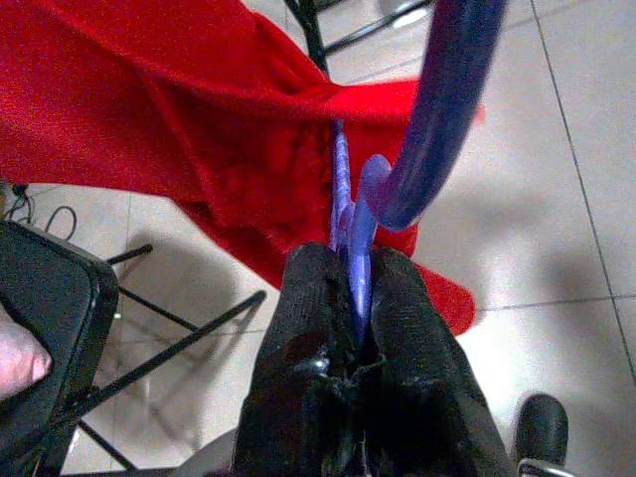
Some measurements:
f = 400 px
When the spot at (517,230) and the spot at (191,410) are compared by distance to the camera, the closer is the spot at (517,230).
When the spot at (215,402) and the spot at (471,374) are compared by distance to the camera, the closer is the spot at (471,374).
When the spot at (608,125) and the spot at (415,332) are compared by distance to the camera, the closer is the spot at (415,332).
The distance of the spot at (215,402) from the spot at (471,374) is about 37.6 inches.
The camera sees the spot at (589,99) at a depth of 27.6 inches.
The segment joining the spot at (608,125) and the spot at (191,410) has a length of 40.7 inches.
